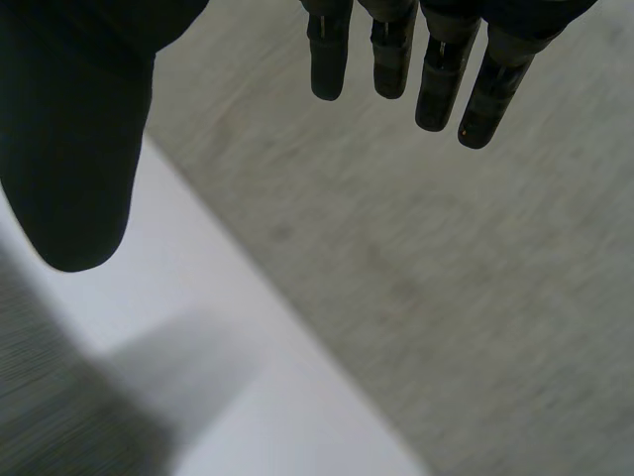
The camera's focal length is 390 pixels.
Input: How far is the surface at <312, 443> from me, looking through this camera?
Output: It's about 47.0 cm away.
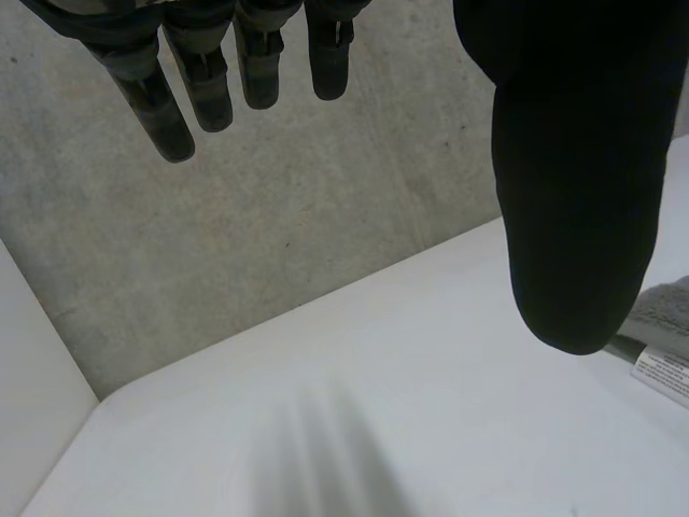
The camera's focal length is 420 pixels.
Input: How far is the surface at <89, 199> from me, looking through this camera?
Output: It's about 60.3 cm away.
